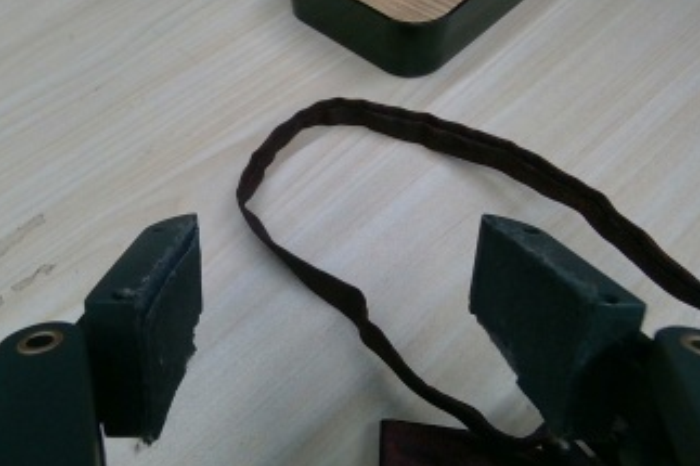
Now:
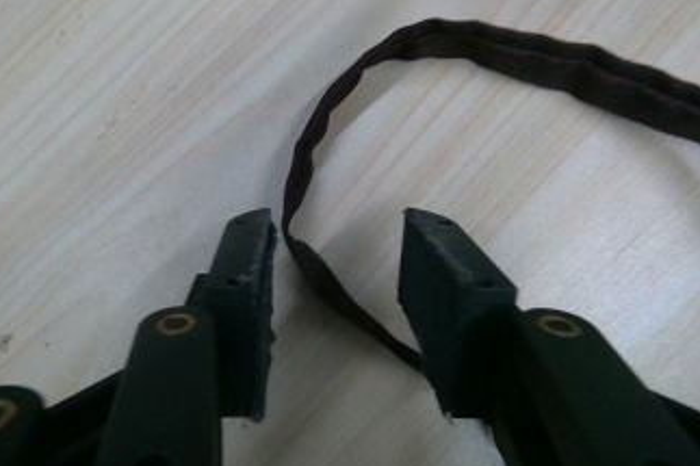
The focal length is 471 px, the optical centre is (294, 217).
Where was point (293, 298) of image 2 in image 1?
[241, 248]
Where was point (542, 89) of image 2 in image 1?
[407, 142]
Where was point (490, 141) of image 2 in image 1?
[374, 167]
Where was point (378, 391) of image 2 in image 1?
[287, 305]
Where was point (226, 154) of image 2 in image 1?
[214, 169]
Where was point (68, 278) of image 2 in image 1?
[100, 233]
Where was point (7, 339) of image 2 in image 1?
[52, 267]
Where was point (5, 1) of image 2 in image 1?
[102, 90]
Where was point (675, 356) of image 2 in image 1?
hidden
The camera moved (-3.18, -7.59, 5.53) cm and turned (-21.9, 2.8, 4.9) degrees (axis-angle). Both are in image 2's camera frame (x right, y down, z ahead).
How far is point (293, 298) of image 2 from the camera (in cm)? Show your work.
Match in image 1: (241, 248)
Lens distortion: small
Without the rotation = (241, 248) rotated by (21.9, -2.8, -4.9) degrees = (209, 68)
Disparity in y = 68 − 298 = -230 px
Pixels from centre = 68 − 217 = -149 px
Depth = (focal length × move down − pixels from centre × move ahead) / disparity = (471 × (-7.59) − (-149) × 5.53) / (-230) = (-3574.89 − (-823.97)) / (-230) = -2750.92 / (-230) = 12.0 cm
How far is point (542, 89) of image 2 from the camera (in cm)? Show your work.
Match in image 1: (407, 142)
Lens distortion: small
Without the rotation = (407, 142) rotated by (21.9, -2.8, -4.9) degrees = (382, -74)
Disparity in y = -74 − 89 = -163 px
Pixels from centre = -74 − 217 = -291 px
Depth = (focal length × move down − pixels from centre × move ahead) / disparity = (471 × (-7.59) − (-291) × 5.53) / (-163) = (-3574.89 − (-1609.23)) / (-163) = -1965.66 / (-163) = 12.1 cm
